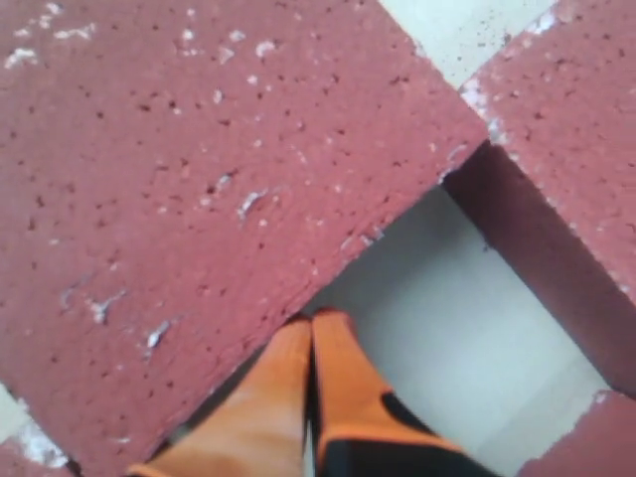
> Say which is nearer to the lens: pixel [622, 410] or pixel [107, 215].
The nearer one is pixel [107, 215].
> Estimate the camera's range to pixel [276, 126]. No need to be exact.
It's 11 cm away.
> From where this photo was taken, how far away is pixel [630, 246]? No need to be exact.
The camera is 12 cm from pixel [630, 246].
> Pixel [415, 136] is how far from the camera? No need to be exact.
Pixel [415, 136] sits about 11 cm away.
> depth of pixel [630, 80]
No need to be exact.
Roughly 12 cm from the viewpoint.
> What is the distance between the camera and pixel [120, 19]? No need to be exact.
It's 11 cm away.
